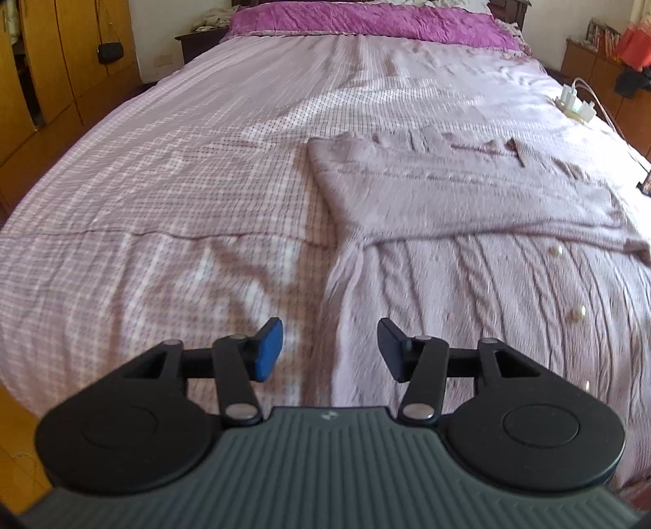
The image puts the surface at (x=247, y=39) at a depth of 110.3 cm.
The image puts the bed at (x=163, y=204) at a depth of 28.4 cm.
The image puts the surface at (x=85, y=216) at a depth of 27.1 cm.
The image puts the surface at (x=307, y=309) at a depth of 20.8 cm.
The image puts the surface at (x=505, y=366) at a depth of 7.9 cm.
The image puts the surface at (x=522, y=257) at a depth of 24.2 cm.
The distance separating the surface at (x=307, y=309) and the bed at (x=163, y=204) is roughly 19.9 cm.
Comparing how far the surface at (x=127, y=65) and the surface at (x=239, y=151) are from the camera, the farther is the surface at (x=127, y=65).
